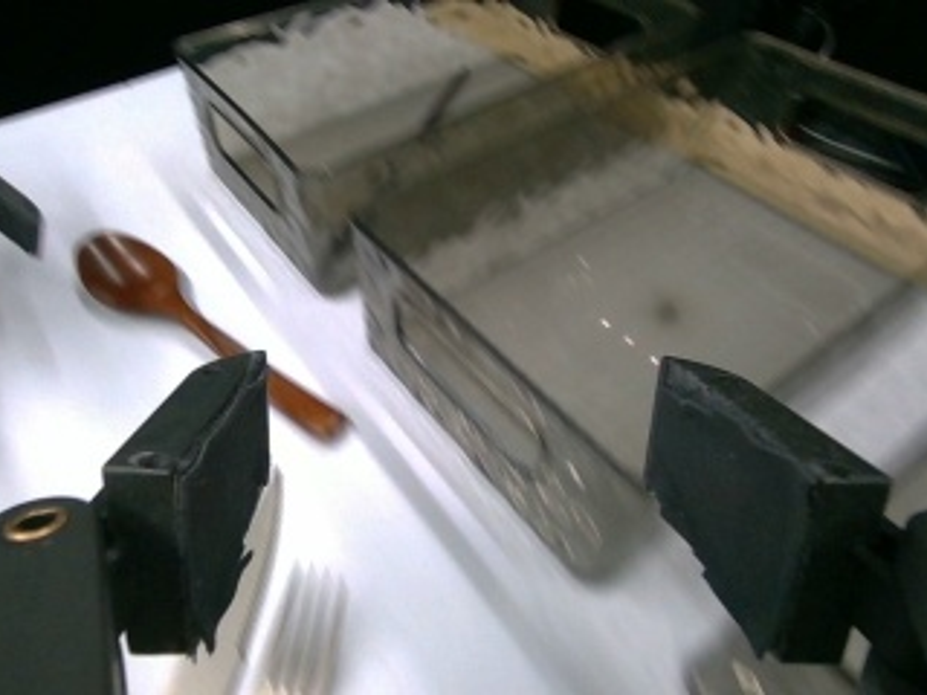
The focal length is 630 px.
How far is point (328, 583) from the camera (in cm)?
22.6
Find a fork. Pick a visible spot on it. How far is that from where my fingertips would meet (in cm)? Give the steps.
Where the fingertips would meet: pixel (445, 384), depth ≈ 11.2 cm
Fork: pixel (299, 658), depth ≈ 20.9 cm
Forward = object depth − fingertip depth = 20.9 − 11.2 = 9.7 cm
Right of the fingertips ≈ -4.1 cm
Down from the fingertips ≈ 9.8 cm
Straight-line distance = √(forward² + right² + down²) = √(9.7² + (-4.1)² + 9.8²) = 14.4 cm
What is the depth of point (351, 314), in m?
0.314
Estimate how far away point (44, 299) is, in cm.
33.3
